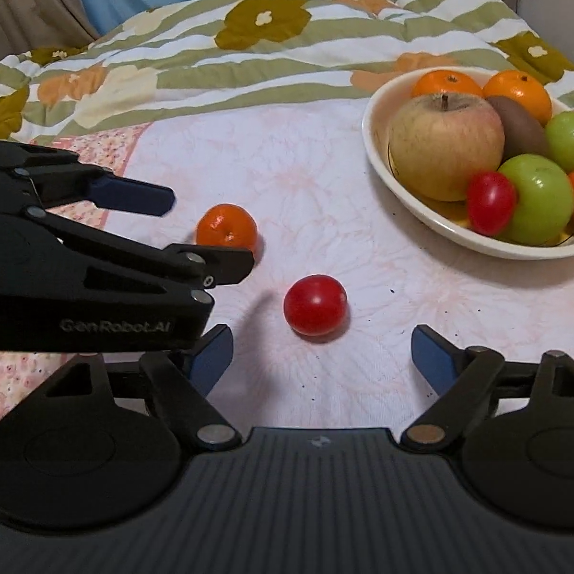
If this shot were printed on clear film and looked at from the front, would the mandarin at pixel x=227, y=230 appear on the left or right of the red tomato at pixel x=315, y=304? left
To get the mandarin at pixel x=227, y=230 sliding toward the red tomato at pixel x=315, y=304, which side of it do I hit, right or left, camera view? left
